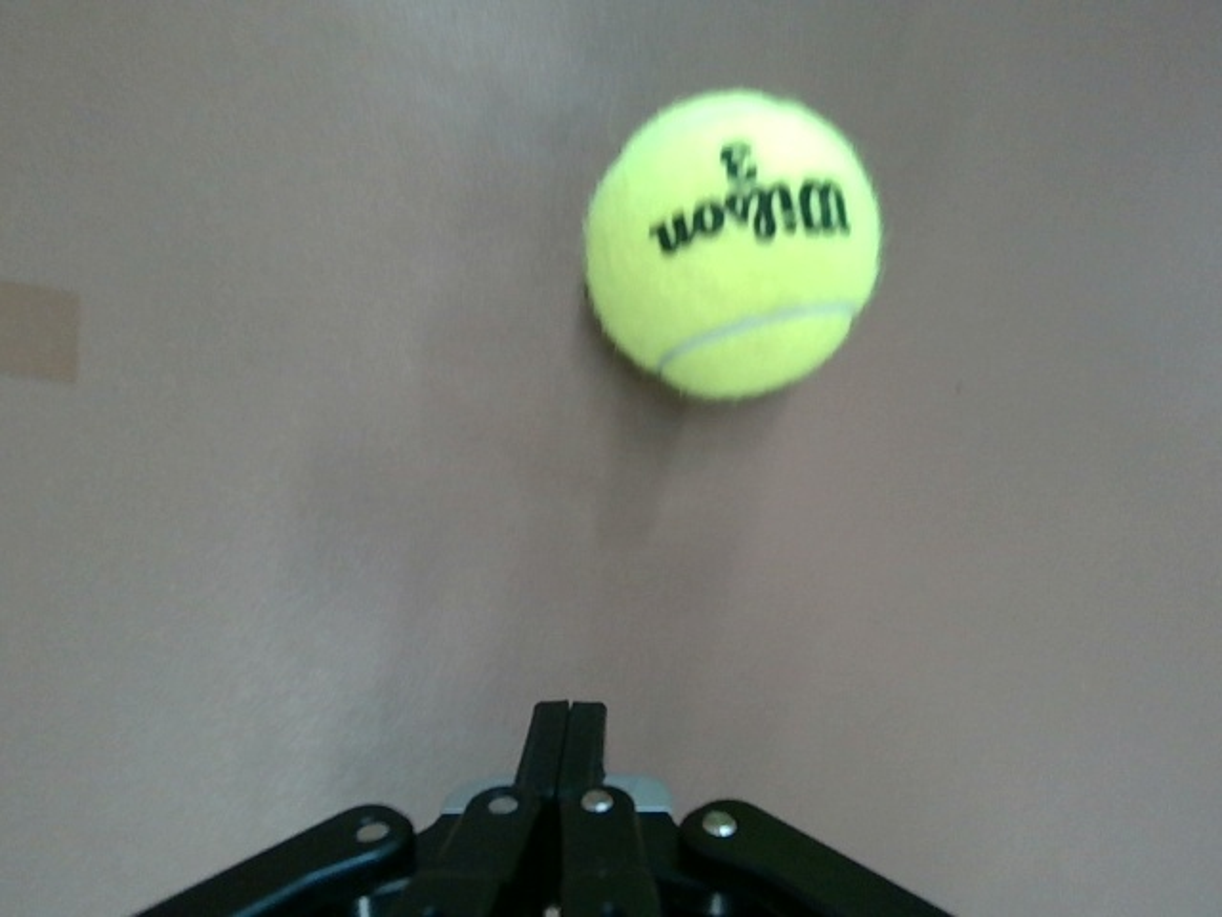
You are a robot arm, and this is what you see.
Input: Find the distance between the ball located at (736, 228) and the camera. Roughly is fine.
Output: The depth is 15 cm.
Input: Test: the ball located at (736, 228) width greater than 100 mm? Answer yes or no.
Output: No
